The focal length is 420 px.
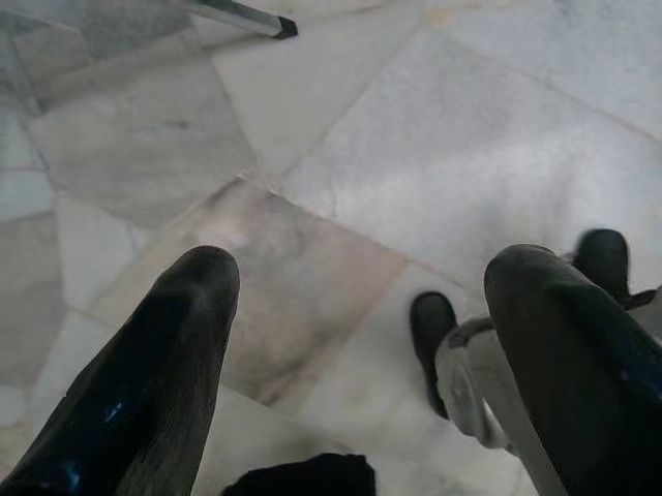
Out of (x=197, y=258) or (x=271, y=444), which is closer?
(x=197, y=258)

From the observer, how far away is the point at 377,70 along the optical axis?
24.56 inches

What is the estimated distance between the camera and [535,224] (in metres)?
0.628

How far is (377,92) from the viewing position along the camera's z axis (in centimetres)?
62.6

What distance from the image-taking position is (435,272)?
633mm

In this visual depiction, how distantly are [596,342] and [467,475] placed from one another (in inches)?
27.22

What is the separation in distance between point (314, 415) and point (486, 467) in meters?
0.278

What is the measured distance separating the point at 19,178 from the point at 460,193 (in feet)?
2.278

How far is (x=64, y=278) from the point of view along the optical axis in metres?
0.655

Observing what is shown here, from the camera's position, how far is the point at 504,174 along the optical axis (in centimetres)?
62.6

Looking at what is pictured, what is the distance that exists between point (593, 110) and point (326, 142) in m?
0.404

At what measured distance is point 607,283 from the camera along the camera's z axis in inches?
23.42

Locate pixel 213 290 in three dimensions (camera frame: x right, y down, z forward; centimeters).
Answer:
(-2.5, 0.8, 8.6)

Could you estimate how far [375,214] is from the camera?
632 millimetres

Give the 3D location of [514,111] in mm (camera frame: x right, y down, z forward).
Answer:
(269, -213, 622)

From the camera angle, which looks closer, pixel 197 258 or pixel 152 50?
pixel 197 258

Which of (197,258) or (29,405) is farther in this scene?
(29,405)

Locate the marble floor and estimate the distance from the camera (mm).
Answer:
(487,133), 624 mm
